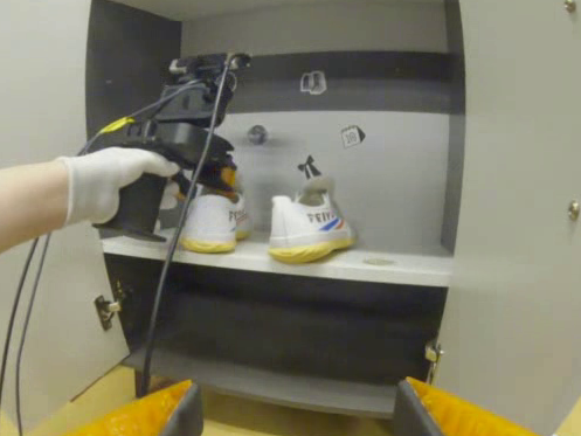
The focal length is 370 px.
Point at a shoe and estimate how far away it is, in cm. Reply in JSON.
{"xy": [309, 228], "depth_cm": 41.5}
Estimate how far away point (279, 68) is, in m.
0.59
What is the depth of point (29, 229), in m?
0.23
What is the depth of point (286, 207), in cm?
41.8
